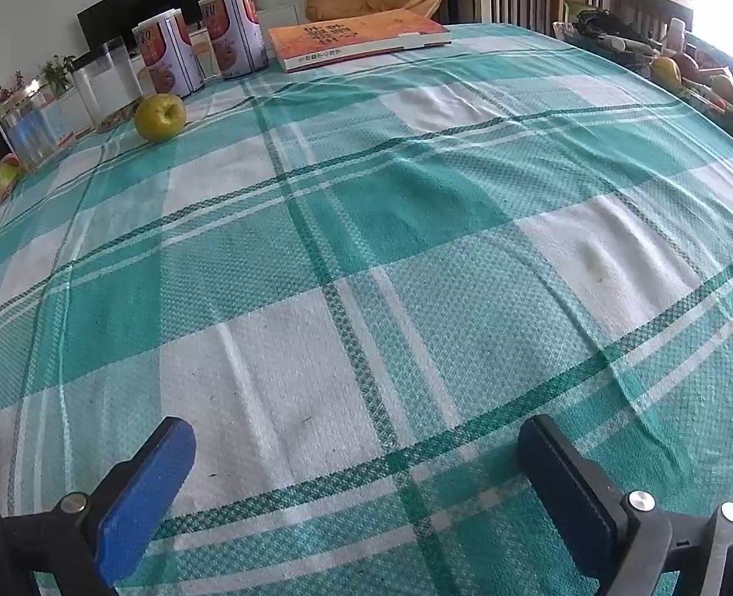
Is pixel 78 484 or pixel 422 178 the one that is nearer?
pixel 78 484

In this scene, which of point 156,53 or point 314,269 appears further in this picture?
point 156,53

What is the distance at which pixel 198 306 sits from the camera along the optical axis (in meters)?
0.16

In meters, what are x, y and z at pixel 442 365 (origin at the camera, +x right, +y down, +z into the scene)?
(0.026, 0.023, 0.129)

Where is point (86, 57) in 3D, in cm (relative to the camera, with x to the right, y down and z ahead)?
(-34.8, -30.9, 31.3)

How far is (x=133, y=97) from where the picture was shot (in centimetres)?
38.2

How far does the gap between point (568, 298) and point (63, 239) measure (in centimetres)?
33.0

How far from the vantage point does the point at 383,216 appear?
183mm

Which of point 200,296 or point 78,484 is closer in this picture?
point 78,484

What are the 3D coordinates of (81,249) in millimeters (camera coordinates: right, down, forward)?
(-195, -35, 209)

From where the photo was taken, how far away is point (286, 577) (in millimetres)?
88

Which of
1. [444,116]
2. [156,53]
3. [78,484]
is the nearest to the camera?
[78,484]

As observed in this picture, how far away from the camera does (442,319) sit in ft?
0.46

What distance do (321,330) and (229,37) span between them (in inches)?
16.22

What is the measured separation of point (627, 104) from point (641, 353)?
0.930ft

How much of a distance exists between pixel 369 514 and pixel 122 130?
0.47 metres

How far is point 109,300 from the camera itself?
17.2 centimetres

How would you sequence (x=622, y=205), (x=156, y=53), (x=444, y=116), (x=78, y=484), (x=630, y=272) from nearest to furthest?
(x=78, y=484), (x=630, y=272), (x=622, y=205), (x=444, y=116), (x=156, y=53)

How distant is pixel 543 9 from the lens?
134.9cm

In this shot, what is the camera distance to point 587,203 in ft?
0.58

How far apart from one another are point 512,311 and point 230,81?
430 mm

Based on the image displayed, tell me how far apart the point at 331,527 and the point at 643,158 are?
0.28 m

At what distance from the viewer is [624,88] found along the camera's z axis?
28.9 centimetres
